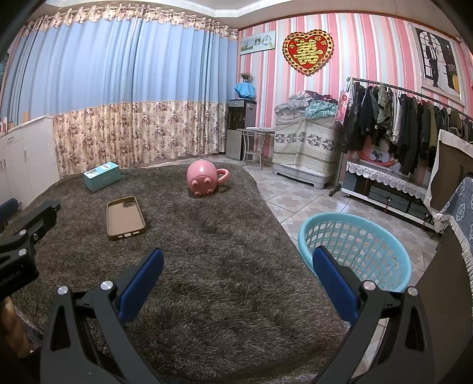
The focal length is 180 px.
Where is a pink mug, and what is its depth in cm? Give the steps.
Location: (202, 174)
Opposite edges: (193, 162), (216, 188)
Size in the image = √((216 − 193)² + (188 − 162)²) = 35 px
True size ≈ 8.6 cm
Distance from the camera = focal length × true size ÷ size in the image = 180 × 8.6 ÷ 35 = 44.2 cm
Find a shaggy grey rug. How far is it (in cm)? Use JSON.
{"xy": [235, 308], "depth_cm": 17.3}
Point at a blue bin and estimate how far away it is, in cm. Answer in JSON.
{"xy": [362, 245], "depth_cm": 35.6}
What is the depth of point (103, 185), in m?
0.431
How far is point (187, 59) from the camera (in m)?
2.180
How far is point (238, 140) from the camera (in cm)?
288.8
